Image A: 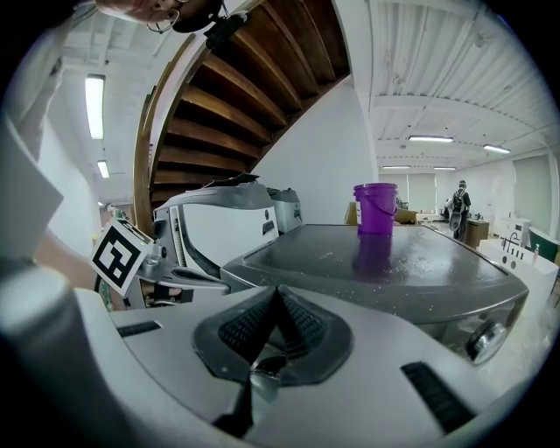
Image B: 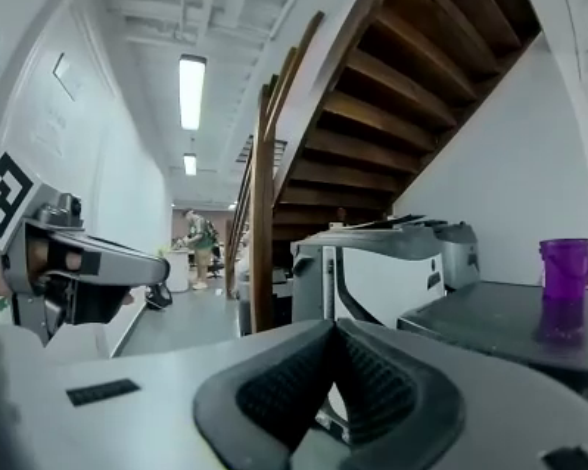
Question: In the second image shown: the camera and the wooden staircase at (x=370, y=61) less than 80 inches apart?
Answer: Yes.

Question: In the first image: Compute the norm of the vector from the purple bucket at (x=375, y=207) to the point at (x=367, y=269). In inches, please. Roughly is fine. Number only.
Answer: 11

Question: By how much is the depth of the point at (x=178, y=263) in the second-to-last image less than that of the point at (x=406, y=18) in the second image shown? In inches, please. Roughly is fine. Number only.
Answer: 10

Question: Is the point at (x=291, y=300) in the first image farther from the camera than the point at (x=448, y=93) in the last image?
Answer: No.

